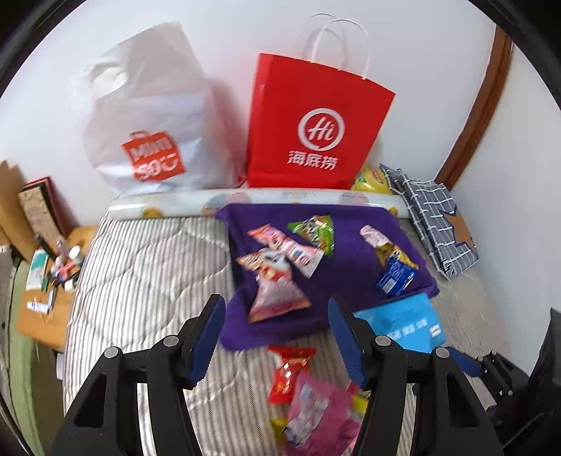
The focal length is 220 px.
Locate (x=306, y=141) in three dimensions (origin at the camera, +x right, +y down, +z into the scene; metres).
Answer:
(0.053, -0.182, 0.350)

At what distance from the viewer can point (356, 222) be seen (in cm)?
40.6

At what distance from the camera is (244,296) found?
9.39 inches

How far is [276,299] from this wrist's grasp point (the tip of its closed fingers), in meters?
0.112

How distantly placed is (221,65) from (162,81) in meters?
0.171

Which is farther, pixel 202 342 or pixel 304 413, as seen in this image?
pixel 304 413

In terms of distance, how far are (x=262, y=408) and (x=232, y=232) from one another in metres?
0.233

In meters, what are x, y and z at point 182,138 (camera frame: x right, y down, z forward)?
(-0.136, -0.153, 0.264)

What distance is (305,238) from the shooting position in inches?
13.47

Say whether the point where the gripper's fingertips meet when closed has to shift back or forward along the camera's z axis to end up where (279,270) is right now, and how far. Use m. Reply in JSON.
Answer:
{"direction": "forward", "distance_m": 0.109}

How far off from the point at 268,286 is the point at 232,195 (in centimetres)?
17.5

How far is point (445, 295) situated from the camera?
0.336 m

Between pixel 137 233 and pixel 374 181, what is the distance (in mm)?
526

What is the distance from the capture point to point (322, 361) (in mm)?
231

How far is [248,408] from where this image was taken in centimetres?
18.1

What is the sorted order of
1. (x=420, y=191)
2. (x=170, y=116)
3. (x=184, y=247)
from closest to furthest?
(x=170, y=116), (x=184, y=247), (x=420, y=191)

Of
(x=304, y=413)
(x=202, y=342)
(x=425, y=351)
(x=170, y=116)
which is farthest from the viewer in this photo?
(x=170, y=116)

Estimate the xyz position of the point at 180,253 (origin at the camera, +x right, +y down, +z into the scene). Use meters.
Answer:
(-0.143, 0.014, 0.299)

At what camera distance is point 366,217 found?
411 millimetres

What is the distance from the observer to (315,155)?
0.376 metres

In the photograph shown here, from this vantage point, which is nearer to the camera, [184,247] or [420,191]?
[184,247]

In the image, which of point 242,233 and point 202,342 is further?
point 242,233

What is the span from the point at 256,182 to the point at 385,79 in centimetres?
39.3

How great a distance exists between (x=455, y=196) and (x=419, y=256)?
1.607 feet

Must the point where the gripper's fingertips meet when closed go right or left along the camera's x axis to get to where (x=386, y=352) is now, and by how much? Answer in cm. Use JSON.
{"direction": "right", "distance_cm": 4.1}

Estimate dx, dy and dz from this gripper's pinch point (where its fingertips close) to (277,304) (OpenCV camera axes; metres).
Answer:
(0.001, 0.035, 0.111)

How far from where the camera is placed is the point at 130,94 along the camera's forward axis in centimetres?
16.4
